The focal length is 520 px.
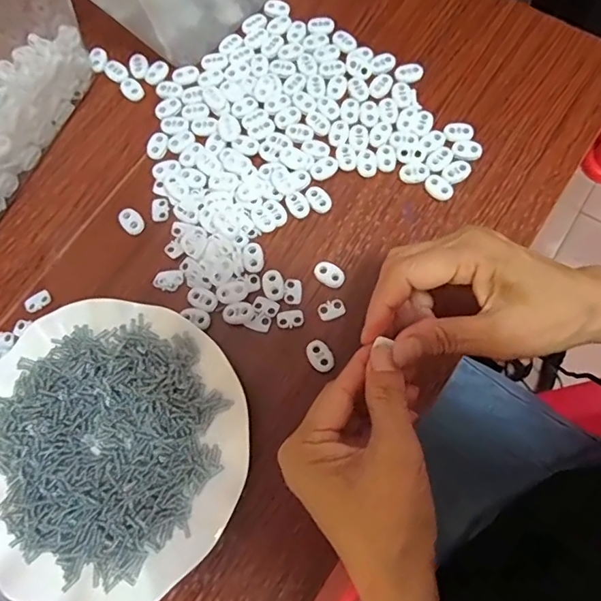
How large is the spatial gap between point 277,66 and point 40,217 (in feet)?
0.746

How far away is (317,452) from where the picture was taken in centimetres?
25.7

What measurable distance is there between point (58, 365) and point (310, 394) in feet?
0.559

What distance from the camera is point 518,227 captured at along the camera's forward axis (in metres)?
0.386

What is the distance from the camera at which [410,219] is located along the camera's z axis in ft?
1.283

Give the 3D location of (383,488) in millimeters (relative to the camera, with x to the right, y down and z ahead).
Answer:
(39, 87, 242)

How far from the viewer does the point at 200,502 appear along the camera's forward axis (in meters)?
0.322

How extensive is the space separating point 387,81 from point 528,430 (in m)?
0.314

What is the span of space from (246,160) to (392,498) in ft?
0.882

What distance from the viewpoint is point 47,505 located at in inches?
12.77

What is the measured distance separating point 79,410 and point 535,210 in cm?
35.2

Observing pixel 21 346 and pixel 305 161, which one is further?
pixel 305 161

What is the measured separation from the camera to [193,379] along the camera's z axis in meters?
0.344

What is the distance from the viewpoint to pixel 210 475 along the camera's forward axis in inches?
12.86

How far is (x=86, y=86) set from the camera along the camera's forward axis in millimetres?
433

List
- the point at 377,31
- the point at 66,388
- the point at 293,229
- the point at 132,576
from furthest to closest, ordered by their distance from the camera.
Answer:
the point at 377,31
the point at 293,229
the point at 66,388
the point at 132,576

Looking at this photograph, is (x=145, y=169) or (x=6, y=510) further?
(x=145, y=169)

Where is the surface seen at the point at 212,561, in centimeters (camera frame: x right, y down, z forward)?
(-5.6, 16.4, 32.8)

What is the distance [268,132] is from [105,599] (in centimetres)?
33.6

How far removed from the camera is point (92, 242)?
398mm

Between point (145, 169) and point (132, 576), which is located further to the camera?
point (145, 169)

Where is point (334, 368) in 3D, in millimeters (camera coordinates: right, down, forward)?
(23, 46, 356)

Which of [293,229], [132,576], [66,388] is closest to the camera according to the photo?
[132,576]
